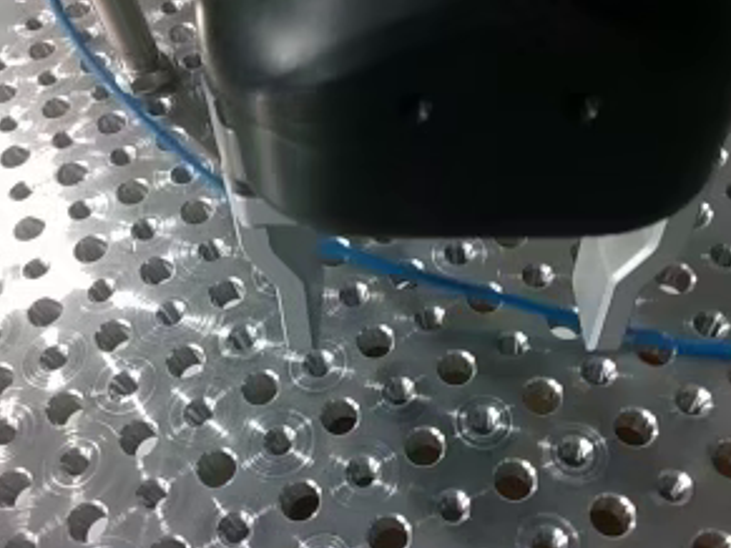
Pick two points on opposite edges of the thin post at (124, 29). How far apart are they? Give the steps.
Physical size ~ 1.1 cm
Edges: (108, 37), (144, 20)
Size in the image = sqrt((144 - 108)**2 + (37 - 20)**2) = 40 px
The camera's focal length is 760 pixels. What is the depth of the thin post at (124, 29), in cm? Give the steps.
Distance = focal length * physical size / size in the image = 760 * 1.1 / 40 = 20.9 cm
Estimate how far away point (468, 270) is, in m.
0.187
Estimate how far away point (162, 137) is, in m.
0.217
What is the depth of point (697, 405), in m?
0.167
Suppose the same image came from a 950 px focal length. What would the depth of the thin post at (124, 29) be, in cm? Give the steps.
Distance = focal length * physical size / size in the image = 950 * 1.1 / 40 = 26.1 cm
